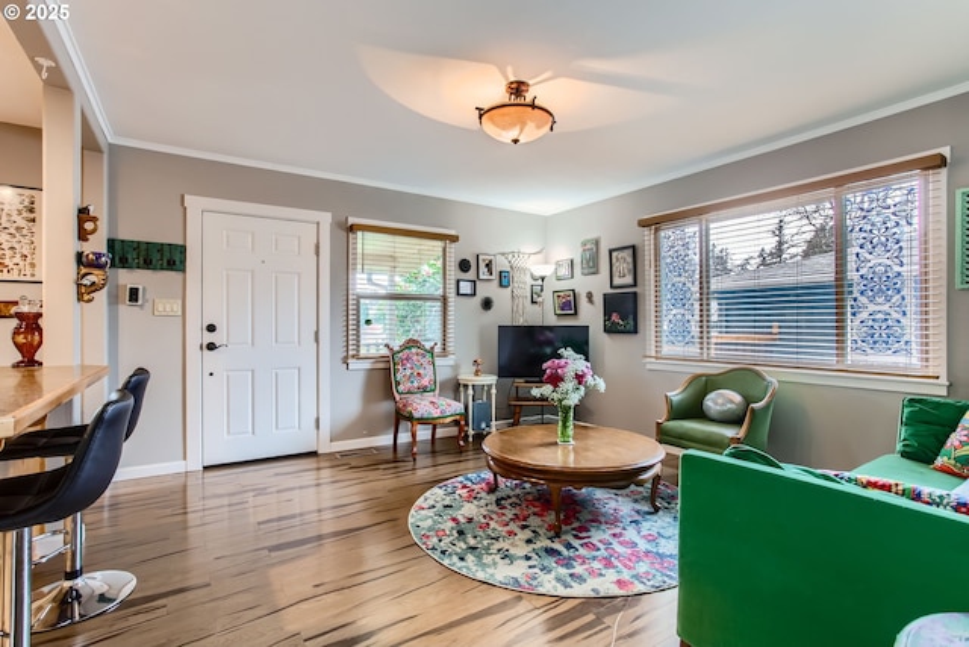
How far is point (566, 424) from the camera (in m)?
2.984
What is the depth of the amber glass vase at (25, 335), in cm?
219.9
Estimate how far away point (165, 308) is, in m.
3.603
